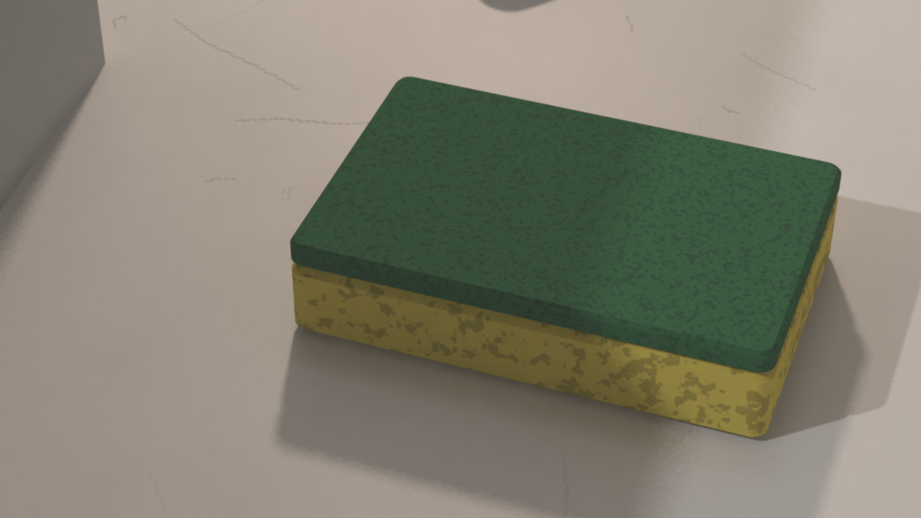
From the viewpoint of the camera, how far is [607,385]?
1.455ft

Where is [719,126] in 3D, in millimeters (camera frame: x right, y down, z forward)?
(65, -33, 528)

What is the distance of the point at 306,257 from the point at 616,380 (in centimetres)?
7.1

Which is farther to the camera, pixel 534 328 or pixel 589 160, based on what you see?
pixel 589 160

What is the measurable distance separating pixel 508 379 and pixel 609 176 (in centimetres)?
5.2

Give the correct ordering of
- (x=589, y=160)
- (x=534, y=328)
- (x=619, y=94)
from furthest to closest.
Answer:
(x=619, y=94) > (x=589, y=160) > (x=534, y=328)

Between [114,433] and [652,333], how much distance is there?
11.5cm

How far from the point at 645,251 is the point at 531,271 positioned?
2.5cm

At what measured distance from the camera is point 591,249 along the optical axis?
17.70 inches

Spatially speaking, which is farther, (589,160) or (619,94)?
(619,94)

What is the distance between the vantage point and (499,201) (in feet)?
1.518

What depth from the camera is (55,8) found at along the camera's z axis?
0.512m

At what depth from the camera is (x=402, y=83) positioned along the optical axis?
49.8cm

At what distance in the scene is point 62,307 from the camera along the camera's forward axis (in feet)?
1.553

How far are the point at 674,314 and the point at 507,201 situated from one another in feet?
0.166

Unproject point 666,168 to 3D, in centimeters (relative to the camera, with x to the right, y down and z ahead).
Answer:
(4.6, -2.0, 47.2)

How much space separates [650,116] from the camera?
0.531 m

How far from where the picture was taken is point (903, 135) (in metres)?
0.525

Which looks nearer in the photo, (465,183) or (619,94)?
(465,183)

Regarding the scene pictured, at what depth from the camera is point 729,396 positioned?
17.06 inches

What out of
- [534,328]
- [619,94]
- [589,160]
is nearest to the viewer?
[534,328]

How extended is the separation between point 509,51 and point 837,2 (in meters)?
0.093

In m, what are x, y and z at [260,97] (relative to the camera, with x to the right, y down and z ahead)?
(-0.051, -0.041, 0.537)
